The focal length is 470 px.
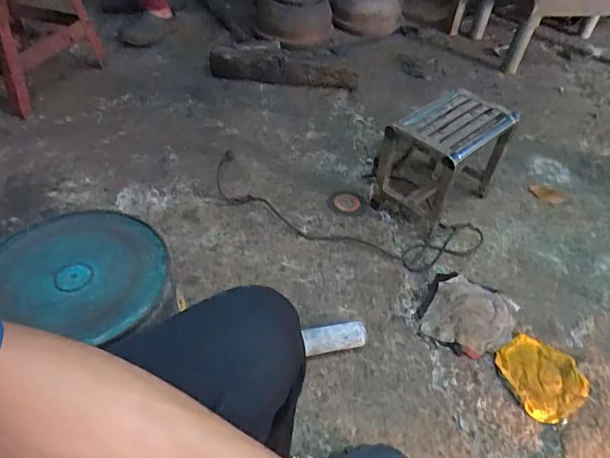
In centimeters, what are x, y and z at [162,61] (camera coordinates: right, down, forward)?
(-51.6, -60.7, 168.7)

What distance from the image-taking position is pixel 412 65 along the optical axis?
2051 mm

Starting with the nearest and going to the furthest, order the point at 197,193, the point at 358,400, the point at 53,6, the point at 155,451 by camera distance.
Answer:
the point at 155,451, the point at 358,400, the point at 197,193, the point at 53,6

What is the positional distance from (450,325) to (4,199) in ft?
3.636

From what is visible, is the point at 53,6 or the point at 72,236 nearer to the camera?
the point at 72,236

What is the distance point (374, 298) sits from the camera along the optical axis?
1.042 metres

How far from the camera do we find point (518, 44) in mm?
2044

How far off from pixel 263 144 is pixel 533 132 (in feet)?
3.384

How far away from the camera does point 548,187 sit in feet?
4.677

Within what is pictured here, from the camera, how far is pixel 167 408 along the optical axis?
10.53 inches

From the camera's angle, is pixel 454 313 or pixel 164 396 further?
pixel 454 313

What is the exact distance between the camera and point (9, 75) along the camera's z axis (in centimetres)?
123.6

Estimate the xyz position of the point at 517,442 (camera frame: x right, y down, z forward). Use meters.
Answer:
(0.387, 0.388, 0.849)

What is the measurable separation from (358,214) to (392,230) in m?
0.108

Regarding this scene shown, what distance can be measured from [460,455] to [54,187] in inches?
43.25

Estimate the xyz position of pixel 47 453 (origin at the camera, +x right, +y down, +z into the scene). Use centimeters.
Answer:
(-13.7, 11.9, 24.8)

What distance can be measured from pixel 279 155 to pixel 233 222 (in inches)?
12.61

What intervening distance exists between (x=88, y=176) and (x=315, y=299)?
666mm

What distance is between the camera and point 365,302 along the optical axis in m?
1.038

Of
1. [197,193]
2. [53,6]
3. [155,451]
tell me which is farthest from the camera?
[53,6]

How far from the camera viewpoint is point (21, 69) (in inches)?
47.91

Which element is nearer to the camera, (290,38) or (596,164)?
(596,164)

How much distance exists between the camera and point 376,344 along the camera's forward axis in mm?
971
